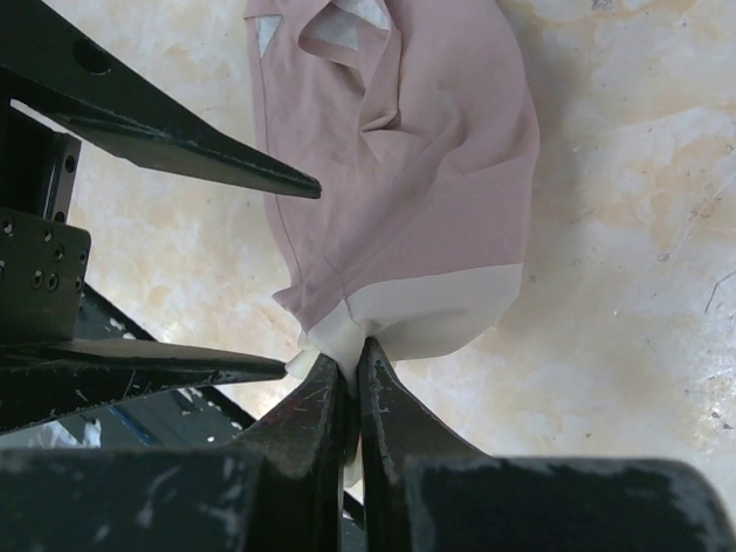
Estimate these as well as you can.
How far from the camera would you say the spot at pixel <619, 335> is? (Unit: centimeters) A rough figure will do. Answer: approximately 21 centimeters
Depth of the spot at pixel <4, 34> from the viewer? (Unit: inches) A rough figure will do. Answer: approximately 4 inches
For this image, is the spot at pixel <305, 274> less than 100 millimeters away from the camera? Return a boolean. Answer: false
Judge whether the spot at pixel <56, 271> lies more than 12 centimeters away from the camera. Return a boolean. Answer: true
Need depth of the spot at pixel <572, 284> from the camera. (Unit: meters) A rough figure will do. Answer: approximately 0.21 meters
